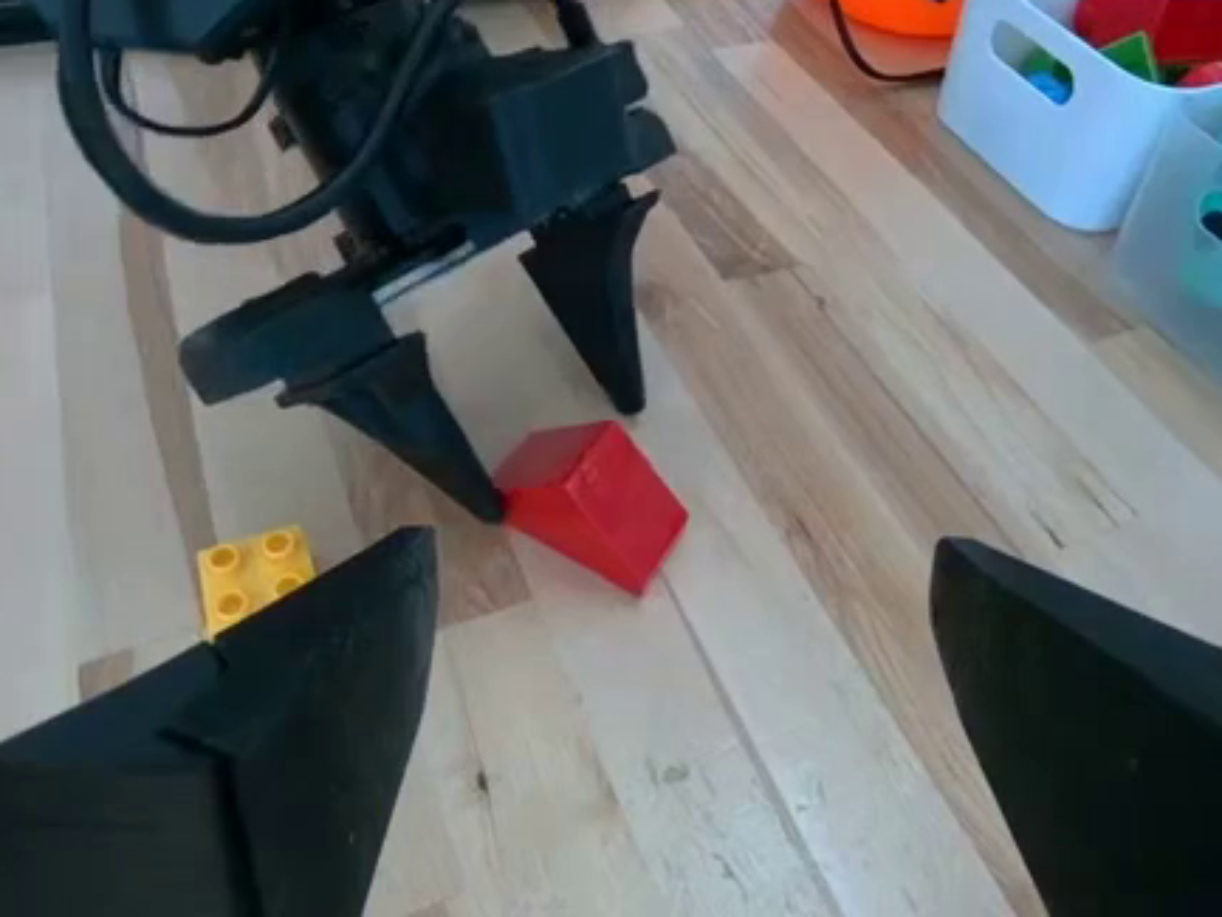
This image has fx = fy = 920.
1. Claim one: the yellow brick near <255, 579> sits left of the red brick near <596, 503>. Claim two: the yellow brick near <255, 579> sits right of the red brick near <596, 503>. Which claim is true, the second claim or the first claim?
the first claim
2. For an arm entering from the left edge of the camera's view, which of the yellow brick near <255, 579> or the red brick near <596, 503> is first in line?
the yellow brick
